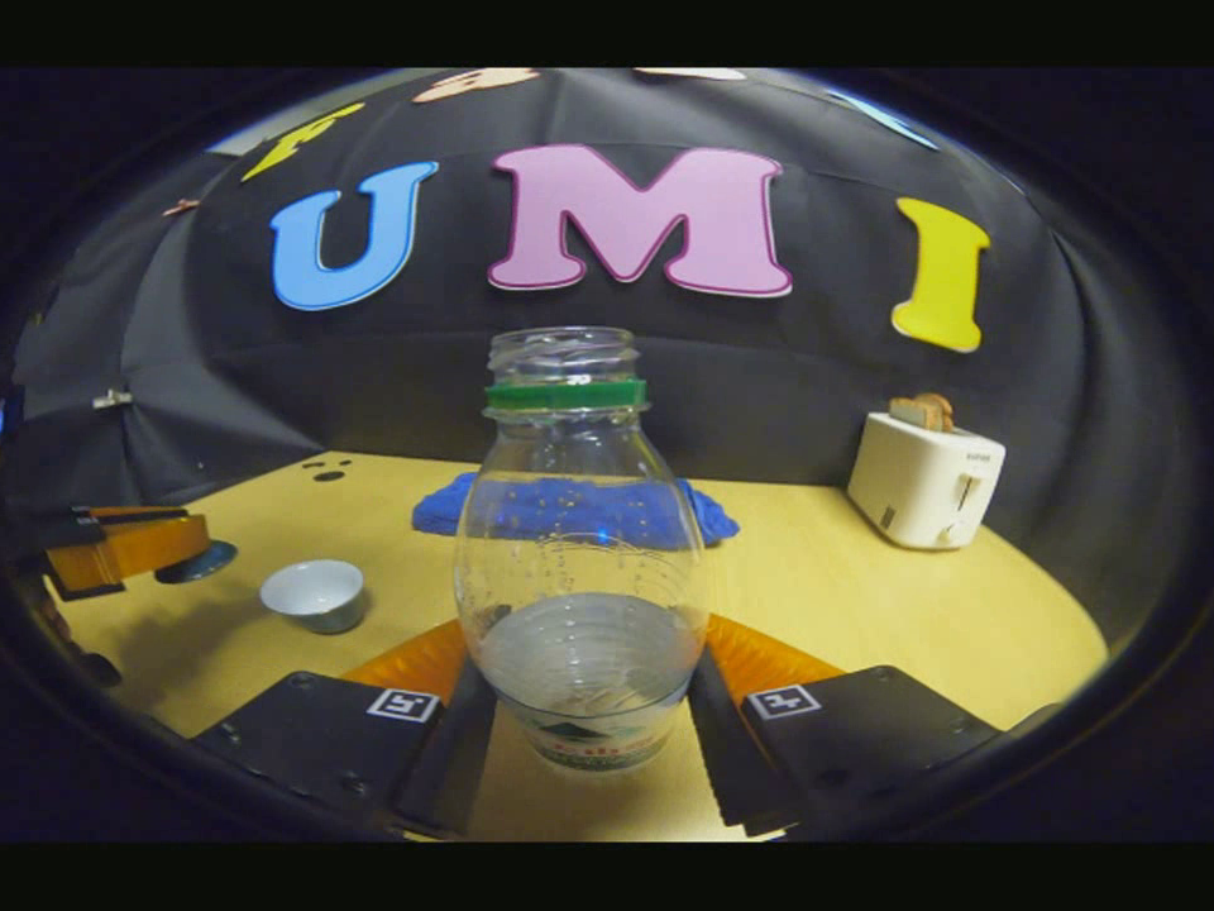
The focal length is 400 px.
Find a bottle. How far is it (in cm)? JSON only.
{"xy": [582, 611], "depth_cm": 8.4}
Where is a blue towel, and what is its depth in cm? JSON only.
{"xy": [600, 510], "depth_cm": 8.3}
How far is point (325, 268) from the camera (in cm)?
45.0
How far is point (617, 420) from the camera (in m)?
0.085
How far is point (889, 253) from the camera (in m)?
0.350
